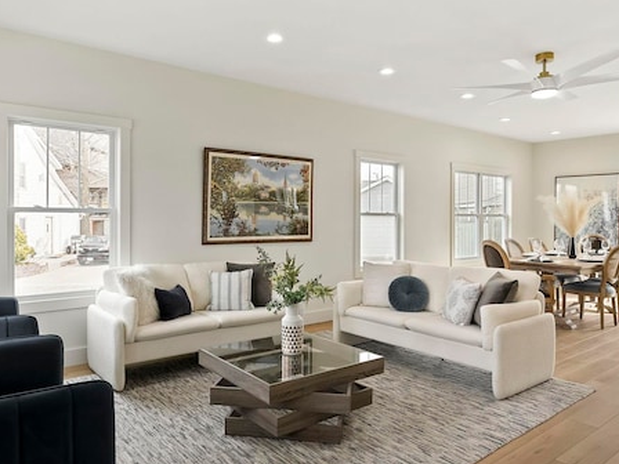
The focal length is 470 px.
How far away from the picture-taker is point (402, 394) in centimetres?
354

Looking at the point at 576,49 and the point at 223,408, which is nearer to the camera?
the point at 223,408

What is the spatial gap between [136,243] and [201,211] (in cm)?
75

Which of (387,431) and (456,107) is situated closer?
(387,431)

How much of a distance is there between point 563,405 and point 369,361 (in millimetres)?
1551

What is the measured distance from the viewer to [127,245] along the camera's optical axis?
14.3 ft

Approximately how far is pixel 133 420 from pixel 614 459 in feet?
9.37

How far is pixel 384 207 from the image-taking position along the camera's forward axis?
6750mm

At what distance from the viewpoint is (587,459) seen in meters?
2.63

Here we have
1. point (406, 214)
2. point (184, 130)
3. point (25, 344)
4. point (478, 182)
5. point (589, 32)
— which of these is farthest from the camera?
point (478, 182)

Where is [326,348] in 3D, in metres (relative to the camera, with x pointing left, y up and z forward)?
(-0.12, -0.81, 3.25)

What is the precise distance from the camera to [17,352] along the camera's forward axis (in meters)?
2.31

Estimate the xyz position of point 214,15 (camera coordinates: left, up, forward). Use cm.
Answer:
(71, 162, 346)

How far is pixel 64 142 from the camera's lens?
4119mm

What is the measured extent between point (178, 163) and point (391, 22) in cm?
243

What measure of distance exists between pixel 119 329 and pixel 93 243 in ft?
3.92

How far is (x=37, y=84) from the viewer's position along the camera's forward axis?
3854 mm

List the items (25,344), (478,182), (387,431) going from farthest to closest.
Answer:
(478,182), (387,431), (25,344)

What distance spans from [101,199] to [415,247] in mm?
4497

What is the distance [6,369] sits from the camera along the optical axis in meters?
2.26

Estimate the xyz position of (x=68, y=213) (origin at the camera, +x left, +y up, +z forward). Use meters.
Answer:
(2.17, 0.17, 4.16)

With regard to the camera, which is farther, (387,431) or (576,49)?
(576,49)

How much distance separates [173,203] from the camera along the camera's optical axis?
4658 millimetres
